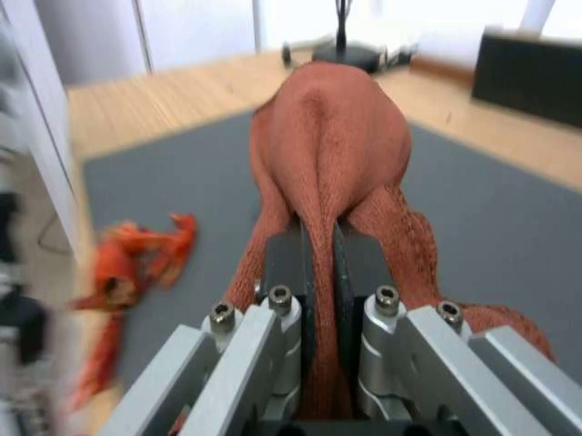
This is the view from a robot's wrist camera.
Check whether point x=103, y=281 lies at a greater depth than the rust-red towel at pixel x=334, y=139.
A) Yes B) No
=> A
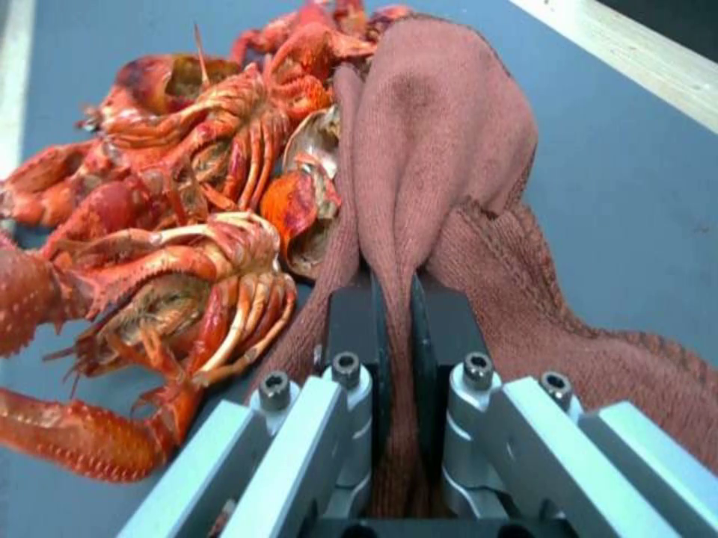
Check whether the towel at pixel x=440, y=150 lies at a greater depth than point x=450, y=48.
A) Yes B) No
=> B
